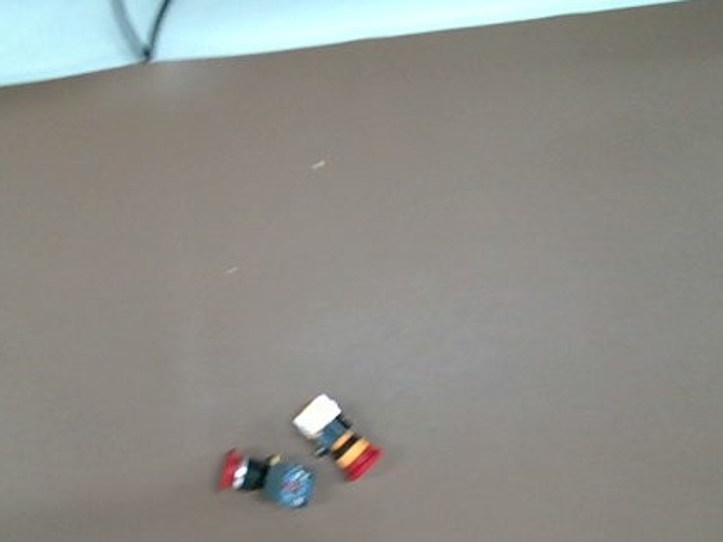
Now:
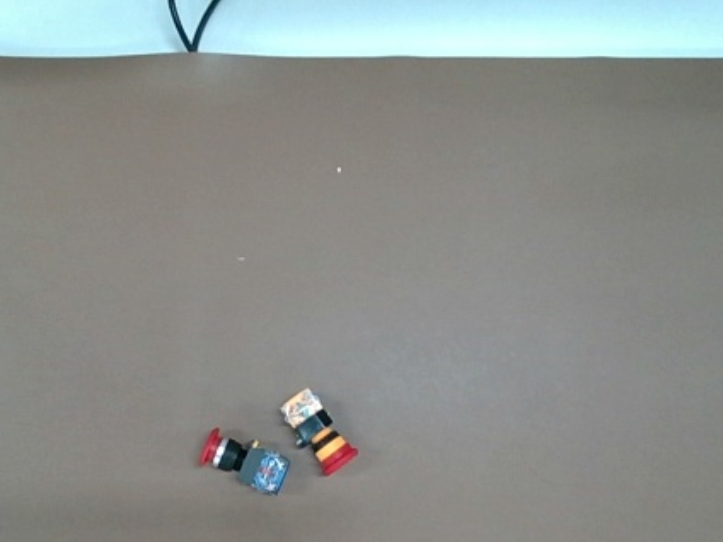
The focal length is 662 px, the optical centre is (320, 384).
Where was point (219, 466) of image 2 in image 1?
[242, 487]
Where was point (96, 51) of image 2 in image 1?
[47, 73]
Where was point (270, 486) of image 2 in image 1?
[297, 500]
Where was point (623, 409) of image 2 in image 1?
[638, 370]
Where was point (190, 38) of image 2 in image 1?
[145, 45]
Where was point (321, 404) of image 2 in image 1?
[339, 408]
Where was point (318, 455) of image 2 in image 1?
[341, 462]
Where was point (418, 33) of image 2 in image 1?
[380, 12]
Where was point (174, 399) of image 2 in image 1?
[184, 425]
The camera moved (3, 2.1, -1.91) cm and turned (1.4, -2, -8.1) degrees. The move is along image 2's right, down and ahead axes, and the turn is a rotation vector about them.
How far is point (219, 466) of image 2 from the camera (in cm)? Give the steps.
Match in image 1: (242, 487)
Lens distortion: small
With the camera's turn undone = (242, 487) rotated by (-1.4, 2, 8.1) degrees = (250, 493)
Disparity in x = 250 - 219 = 31 px
Pixels from centre = 250 - 320 = -70 px
Depth = (focal length · move right - pixels from centre · move ahead) / disparity = (662 · 3 - (-70) · (-1.91)) / 31 = (1986 - 133.7) / 31 = 1852.3 / 31 = 59.8 cm
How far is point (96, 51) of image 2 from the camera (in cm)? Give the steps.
Match in image 1: (47, 73)
Lens distortion: small
With the camera's turn undone = (47, 73) rotated by (-1.4, 2, 8.1) degrees = (121, 63)
Disparity in x = 121 - 96 = 25 px
Pixels from centre = 121 - 320 = -199 px
Depth = (focal length · move right - pixels from centre · move ahead) / disparity = (662 · 3 - (-199) · (-1.91)) / 25 = (1986 - 380.09) / 25 = 1605.91 / 25 = 64.2 cm
